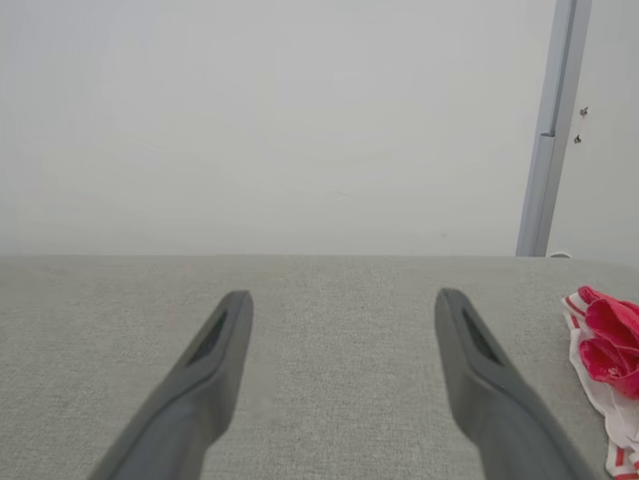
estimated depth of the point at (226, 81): 58.7 cm.
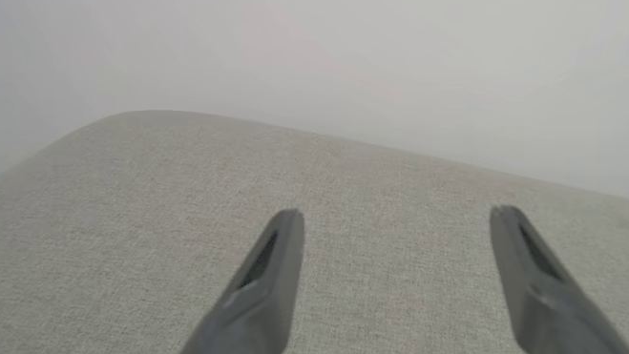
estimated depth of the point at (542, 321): 7.1 cm.
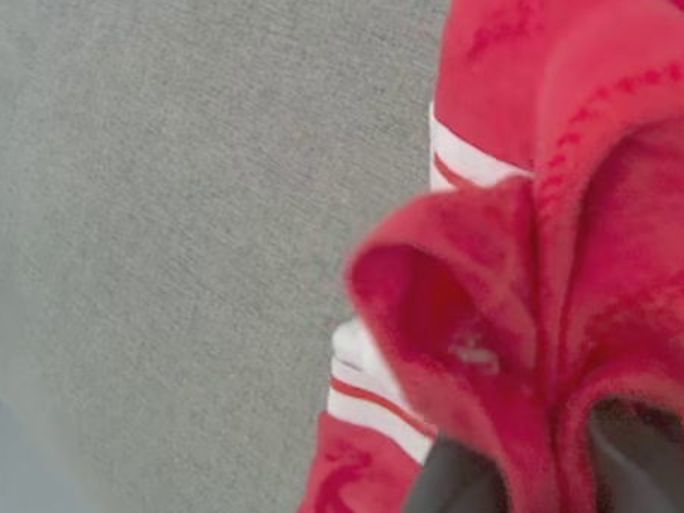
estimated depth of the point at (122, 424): 31.1 cm.
